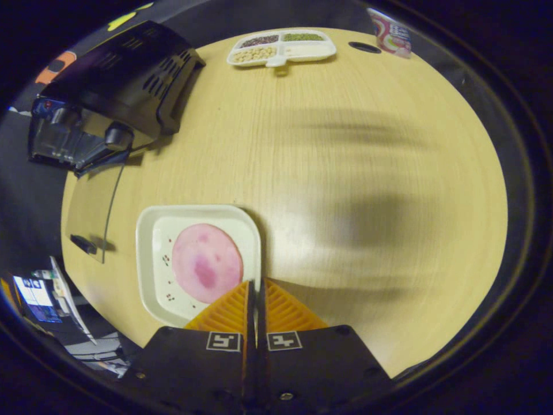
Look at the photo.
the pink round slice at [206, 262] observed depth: 15.2 cm
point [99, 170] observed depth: 25.3 cm
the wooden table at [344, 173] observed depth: 14.2 cm
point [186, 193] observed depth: 17.8 cm
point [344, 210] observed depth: 13.8 cm
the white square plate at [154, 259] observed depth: 17.6 cm
